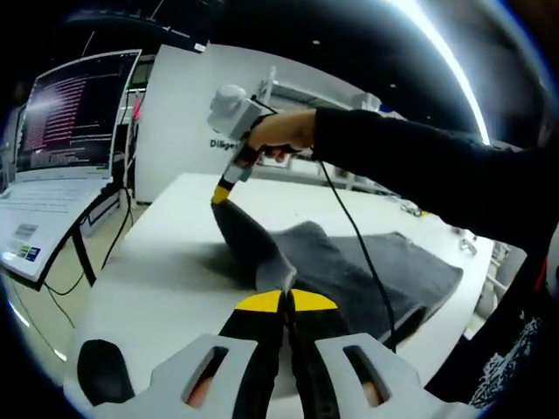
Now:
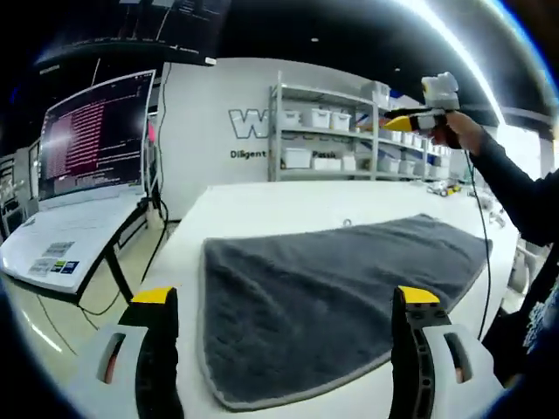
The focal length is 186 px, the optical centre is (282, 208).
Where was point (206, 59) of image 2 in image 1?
[195, 45]
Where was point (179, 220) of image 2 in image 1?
[150, 203]
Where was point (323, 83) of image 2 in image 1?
[315, 86]
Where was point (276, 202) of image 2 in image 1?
[246, 200]
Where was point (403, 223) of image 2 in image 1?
[372, 239]
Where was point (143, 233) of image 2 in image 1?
[114, 212]
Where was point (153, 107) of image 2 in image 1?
[141, 84]
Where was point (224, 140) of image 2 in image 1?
[206, 127]
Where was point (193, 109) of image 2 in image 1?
[181, 92]
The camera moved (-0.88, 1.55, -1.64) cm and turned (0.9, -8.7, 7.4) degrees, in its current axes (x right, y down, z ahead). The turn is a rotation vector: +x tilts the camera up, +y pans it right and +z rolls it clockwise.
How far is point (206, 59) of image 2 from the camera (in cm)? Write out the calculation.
Same point in image 1: (195, 45)
Lens distortion: too large to triangulate
Depth by eye ≈ 29.7 cm
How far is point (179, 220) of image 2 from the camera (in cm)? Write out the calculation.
Same point in image 1: (150, 203)
Lens distortion: too large to triangulate
Depth by eye ≈ 253.5 cm
